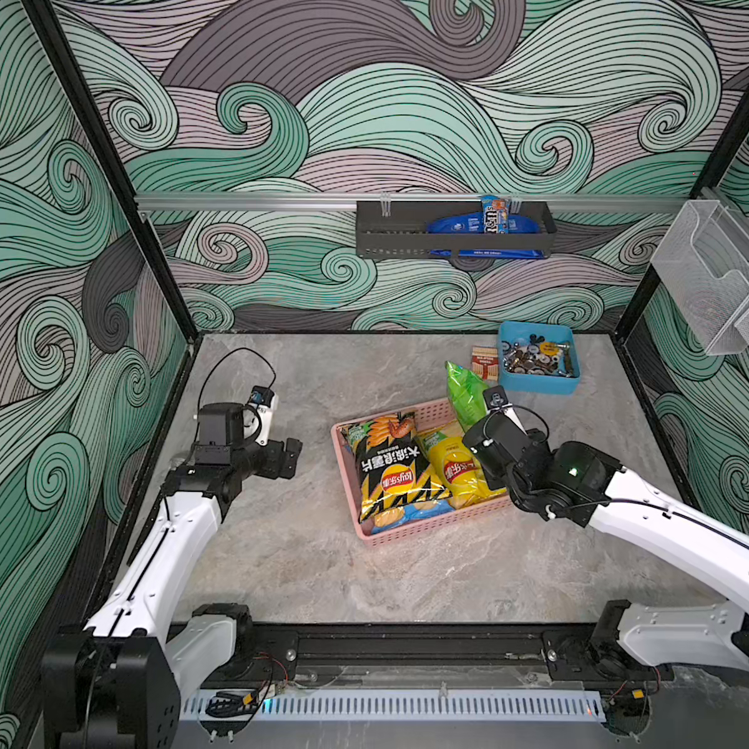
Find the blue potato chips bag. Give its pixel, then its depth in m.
(416, 513), 0.865 m
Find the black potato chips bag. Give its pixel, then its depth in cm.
(396, 470), 82.7 cm
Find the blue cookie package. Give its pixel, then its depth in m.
(463, 223), 0.947 m
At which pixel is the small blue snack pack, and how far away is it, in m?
(495, 210), 0.925 m
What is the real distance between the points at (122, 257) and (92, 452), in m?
0.41
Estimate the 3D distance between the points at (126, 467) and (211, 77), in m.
0.79
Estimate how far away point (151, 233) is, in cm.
103.2
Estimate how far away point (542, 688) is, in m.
0.72
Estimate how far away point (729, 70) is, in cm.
79.5
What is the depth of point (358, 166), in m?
0.94
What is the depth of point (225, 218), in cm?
102.0
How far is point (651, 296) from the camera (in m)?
1.15
